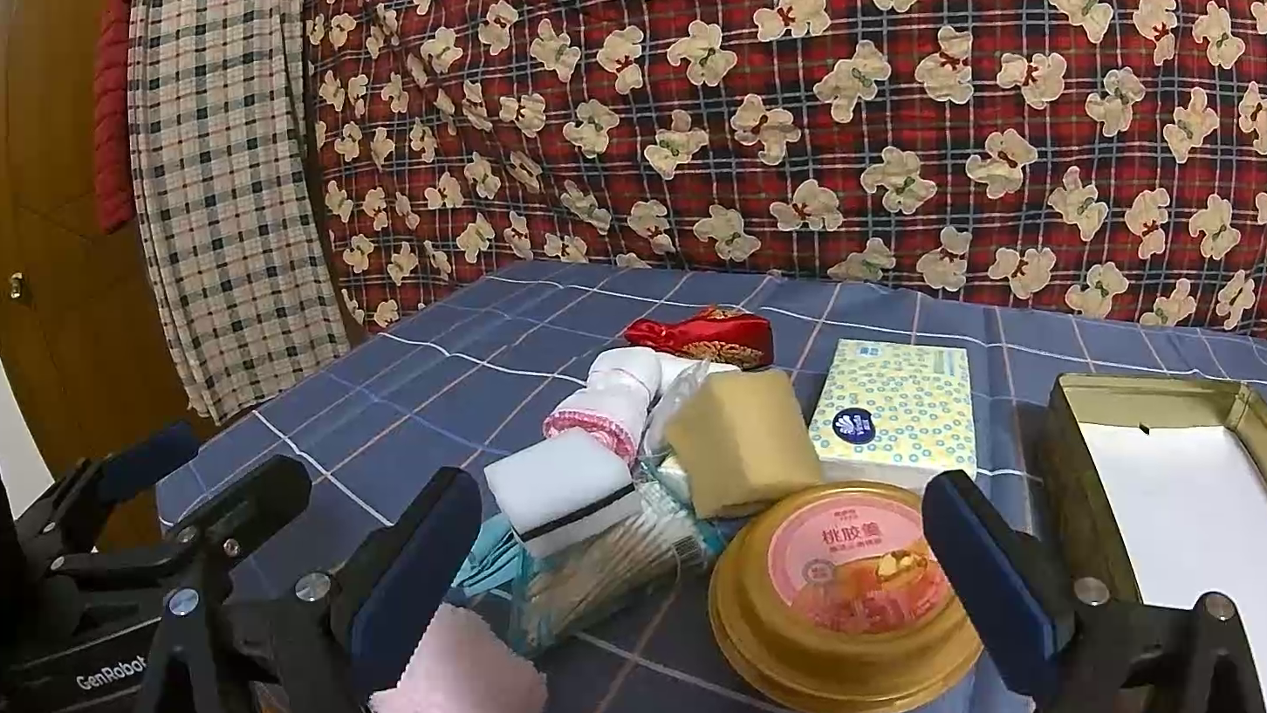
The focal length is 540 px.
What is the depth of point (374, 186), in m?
0.803
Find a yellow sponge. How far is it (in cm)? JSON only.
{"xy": [743, 442], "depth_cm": 22.7}
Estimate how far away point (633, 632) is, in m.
0.217
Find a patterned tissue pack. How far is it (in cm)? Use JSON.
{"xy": [900, 407], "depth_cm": 27.8}
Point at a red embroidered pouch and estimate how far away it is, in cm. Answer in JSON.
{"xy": [703, 333], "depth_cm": 38.7}
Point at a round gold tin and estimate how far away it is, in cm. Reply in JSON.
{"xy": [847, 599], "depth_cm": 17.3}
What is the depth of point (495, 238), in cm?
77.6
